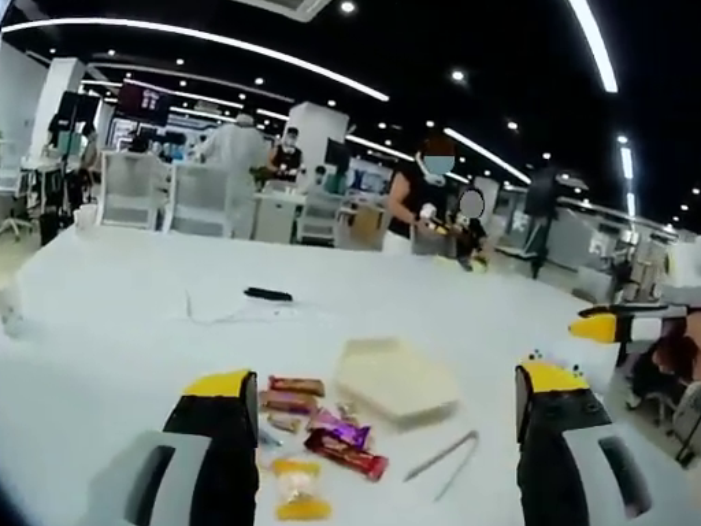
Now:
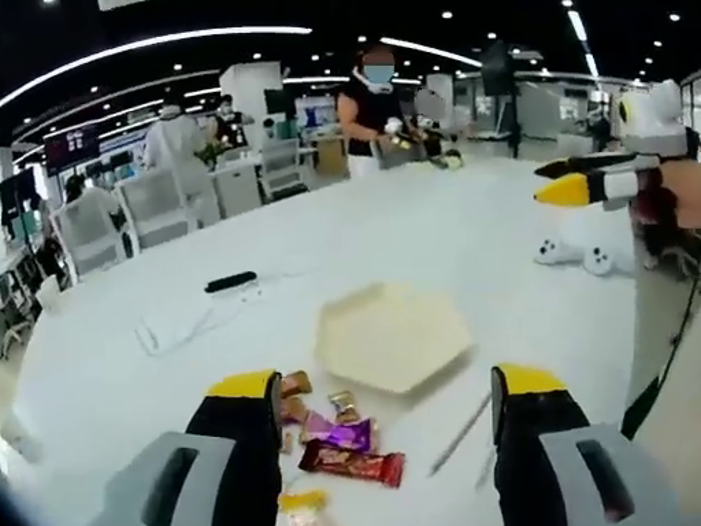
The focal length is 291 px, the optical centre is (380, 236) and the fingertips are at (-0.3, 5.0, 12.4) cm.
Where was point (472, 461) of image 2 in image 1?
[435, 481]
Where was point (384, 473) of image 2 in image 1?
[370, 467]
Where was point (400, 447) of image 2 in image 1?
[386, 454]
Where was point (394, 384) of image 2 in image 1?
[395, 407]
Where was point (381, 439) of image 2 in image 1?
[373, 444]
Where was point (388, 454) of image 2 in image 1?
[376, 455]
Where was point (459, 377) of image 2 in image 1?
[442, 423]
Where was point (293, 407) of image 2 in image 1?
[308, 401]
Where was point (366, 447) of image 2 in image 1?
[360, 445]
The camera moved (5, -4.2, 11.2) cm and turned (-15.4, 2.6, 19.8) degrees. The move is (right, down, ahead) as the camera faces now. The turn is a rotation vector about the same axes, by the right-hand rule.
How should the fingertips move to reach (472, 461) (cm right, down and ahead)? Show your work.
In image 1: (435, 481)
Lens distortion: large, but it has little effect on this depth
Without the rotation = (435, 481) rotated by (15.4, -2.6, -19.8) degrees = (469, 345)
Disparity in y = 345 − 461 = -116 px
Pixels from centre = 345 − 236 = 109 px
Depth = (focal length × move down − pixels from centre × move ahead) / disparity = (291 × (-4.2) − 109 × 11.2) / (-116) = (-1222.2 − 1220.8) / (-116) = -2443 / (-116) = 21.1 cm
Right of the camera ≈ 8.9 cm
Down from the camera ≈ 22.0 cm
Offset = (right, down, depth) − fingertips = (8.9, 22.0, 21.1) − (-0.3, 5.0, 12.4) = (9.2, 17.0, 8.7) cm
Between the fingers? no
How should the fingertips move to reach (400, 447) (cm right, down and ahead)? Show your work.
In image 1: (386, 454)
Lens distortion: large, but it has little effect on this depth
Without the rotation = (386, 454) rotated by (15.4, -2.6, -19.8) degrees = (424, 341)
Disparity in y = 341 − 447 = -106 px
Pixels from centre = 341 − 236 = 105 px
Depth = (focal length × move down − pixels from centre × move ahead) / disparity = (291 × (-4.2) − 105 × 11.2) / (-106) = (-1222.2 − 1176) / (-106) = -2398.2 / (-106) = 22.6 cm
Right of the camera ≈ 1.9 cm
Down from the camera ≈ 20.2 cm
Offset = (right, down, depth) − fingertips = (1.9, 20.2, 22.6) − (-0.3, 5.0, 12.4) = (2.2, 15.2, 10.2) cm
Between the fingers? no
